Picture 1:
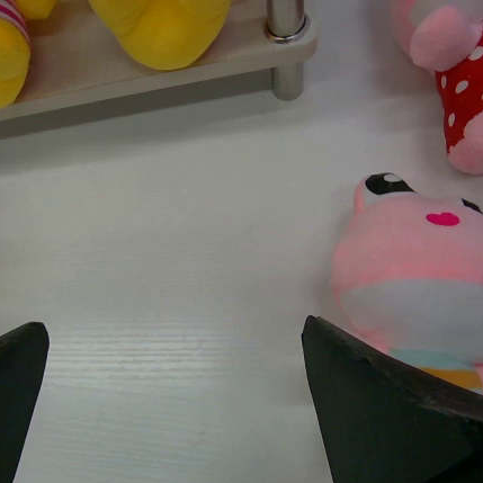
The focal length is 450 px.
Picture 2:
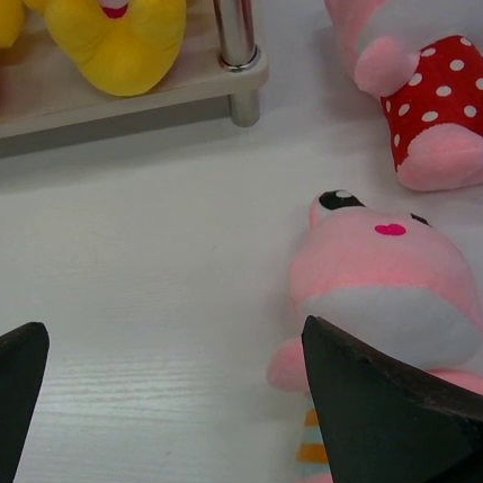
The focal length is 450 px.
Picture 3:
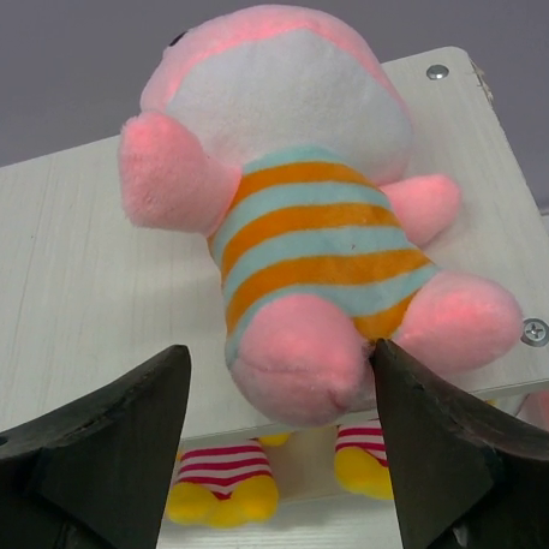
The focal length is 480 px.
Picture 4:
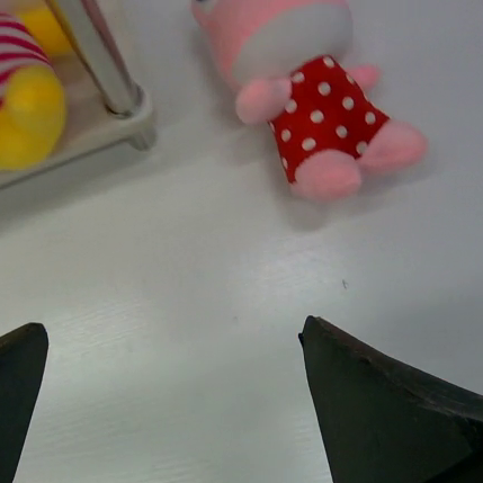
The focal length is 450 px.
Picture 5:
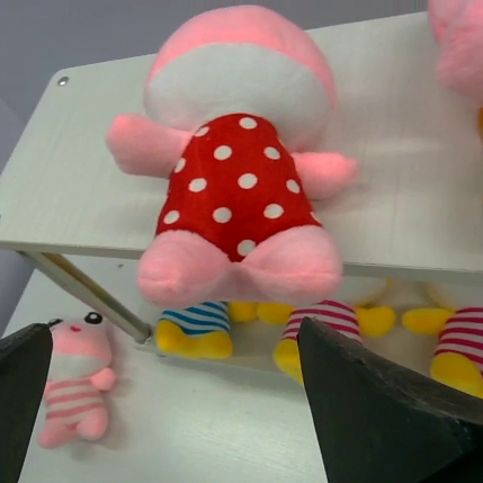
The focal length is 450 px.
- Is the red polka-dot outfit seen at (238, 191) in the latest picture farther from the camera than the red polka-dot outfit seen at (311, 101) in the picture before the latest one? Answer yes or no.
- No.
